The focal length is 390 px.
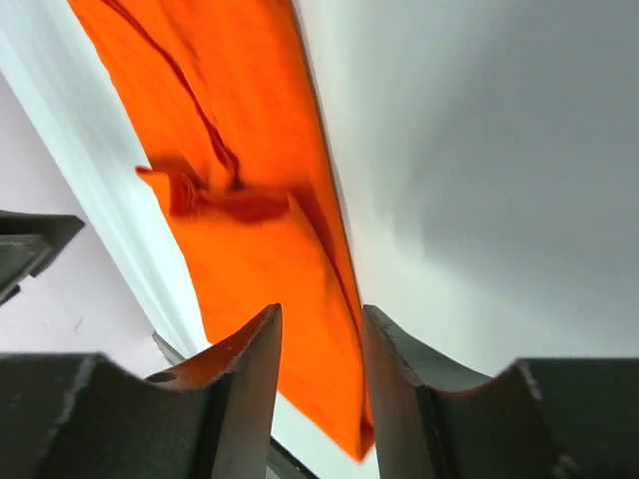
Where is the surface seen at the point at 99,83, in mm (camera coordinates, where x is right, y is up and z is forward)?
(-196, 140, 345)

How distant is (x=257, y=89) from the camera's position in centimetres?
17.9

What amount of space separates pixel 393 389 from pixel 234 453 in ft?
0.12

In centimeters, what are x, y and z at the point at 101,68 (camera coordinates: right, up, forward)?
(-18.2, 14.4, 32.2)

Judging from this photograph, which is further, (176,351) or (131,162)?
(176,351)

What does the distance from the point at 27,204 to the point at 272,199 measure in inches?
28.63

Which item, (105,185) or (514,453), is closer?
(514,453)

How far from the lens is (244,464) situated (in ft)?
0.28

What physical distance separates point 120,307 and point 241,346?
915 mm

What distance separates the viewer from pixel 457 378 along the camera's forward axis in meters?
0.07

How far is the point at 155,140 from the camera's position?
284mm

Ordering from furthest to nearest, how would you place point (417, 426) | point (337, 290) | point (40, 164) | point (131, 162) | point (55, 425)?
point (40, 164) > point (131, 162) > point (337, 290) > point (417, 426) > point (55, 425)

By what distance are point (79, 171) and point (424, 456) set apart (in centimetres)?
67.4

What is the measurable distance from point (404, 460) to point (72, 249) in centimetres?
88.4

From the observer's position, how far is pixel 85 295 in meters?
0.83

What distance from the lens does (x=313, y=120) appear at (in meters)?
0.17

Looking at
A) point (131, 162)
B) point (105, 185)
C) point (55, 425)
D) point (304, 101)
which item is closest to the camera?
point (55, 425)

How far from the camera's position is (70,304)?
2.649 ft

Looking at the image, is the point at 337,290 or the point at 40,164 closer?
the point at 337,290

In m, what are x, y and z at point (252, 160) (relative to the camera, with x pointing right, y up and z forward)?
(-0.035, 0.042, 0.208)

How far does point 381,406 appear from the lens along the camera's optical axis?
0.341ft

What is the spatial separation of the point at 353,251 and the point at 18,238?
27.2 centimetres

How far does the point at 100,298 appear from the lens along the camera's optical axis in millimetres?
850
